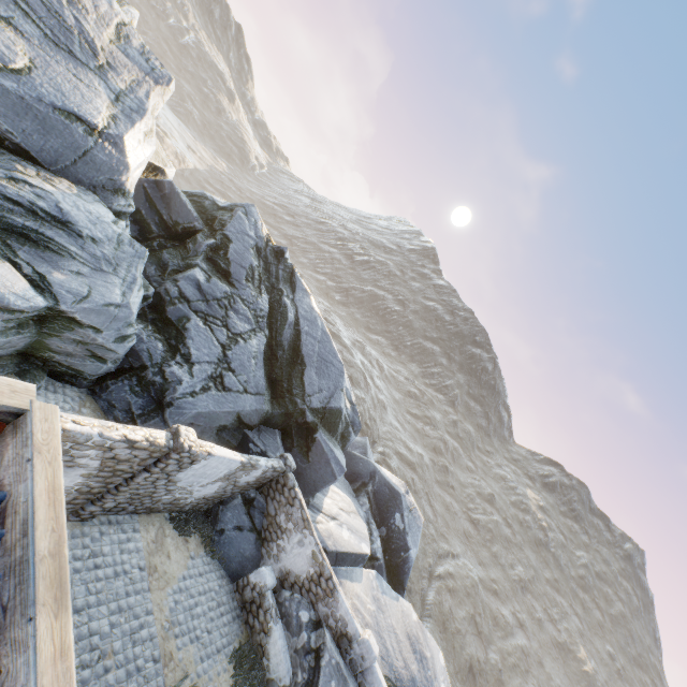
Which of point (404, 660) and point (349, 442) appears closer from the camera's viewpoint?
point (404, 660)

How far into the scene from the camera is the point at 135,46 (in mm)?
14109

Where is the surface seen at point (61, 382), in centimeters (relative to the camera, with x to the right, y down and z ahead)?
(-820, 114, 1000)

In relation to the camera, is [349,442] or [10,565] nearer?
[10,565]

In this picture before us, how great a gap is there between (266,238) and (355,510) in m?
15.3

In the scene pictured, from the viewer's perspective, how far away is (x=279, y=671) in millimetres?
10398

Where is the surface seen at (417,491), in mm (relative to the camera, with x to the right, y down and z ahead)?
(9011, 18087, 42094)

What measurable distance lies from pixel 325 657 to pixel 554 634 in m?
58.8

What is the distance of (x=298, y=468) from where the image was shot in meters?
15.6

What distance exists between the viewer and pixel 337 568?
1397 cm

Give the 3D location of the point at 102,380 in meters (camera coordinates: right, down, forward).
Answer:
(-7.69, 1.18, 10.96)

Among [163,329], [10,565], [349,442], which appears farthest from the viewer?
[349,442]

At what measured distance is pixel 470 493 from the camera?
5812cm

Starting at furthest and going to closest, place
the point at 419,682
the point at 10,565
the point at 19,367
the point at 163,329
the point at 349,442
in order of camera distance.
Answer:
1. the point at 349,442
2. the point at 419,682
3. the point at 163,329
4. the point at 19,367
5. the point at 10,565

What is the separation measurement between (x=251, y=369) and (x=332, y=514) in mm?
7970

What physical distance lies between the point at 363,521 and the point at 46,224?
17.9 meters

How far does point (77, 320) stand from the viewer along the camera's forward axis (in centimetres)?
862

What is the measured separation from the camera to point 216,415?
12133 millimetres

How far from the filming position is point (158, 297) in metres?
12.6

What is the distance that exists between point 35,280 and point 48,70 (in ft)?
22.7

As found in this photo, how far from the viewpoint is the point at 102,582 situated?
25.9 feet

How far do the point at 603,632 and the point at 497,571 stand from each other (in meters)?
37.0

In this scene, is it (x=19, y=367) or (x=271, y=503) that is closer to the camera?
(x=19, y=367)
